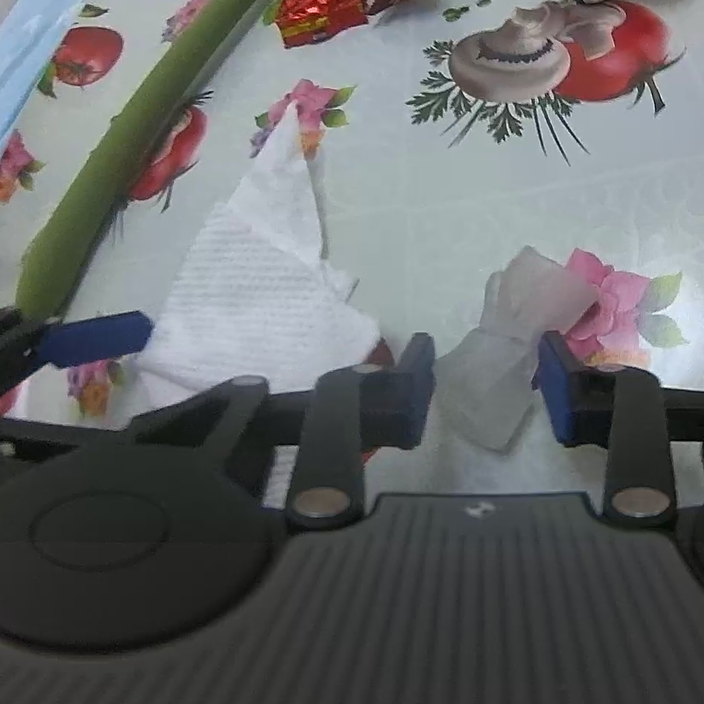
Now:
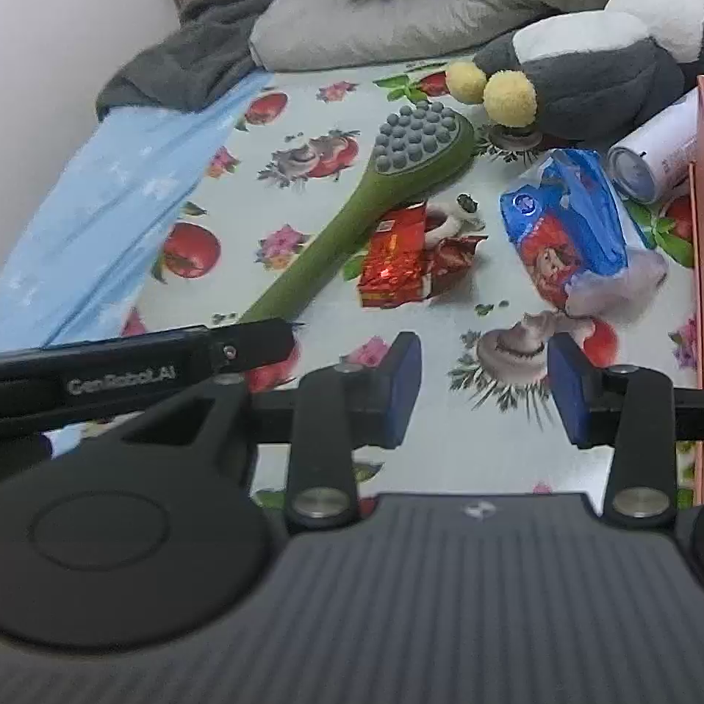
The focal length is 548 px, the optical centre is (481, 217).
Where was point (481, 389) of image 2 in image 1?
[462, 116]
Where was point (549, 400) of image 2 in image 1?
[570, 118]
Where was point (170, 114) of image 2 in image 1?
out of view
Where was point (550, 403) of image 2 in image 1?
[575, 119]
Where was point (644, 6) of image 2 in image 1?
out of view
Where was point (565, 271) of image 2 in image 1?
out of view
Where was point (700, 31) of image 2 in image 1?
out of view
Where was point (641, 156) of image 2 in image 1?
out of view
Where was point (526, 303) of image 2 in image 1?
out of view
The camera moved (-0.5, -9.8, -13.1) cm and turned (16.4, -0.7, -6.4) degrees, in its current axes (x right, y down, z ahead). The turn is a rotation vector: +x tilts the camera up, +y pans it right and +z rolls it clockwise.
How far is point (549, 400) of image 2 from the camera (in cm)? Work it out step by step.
Match in image 1: (570, 118)
Lens distortion: too large to triangulate
Estimated depth ~ 35.7 cm
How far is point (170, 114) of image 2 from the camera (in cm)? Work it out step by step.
Match in image 1: out of view, so can't triangulate
Estimated depth ~ 78.4 cm
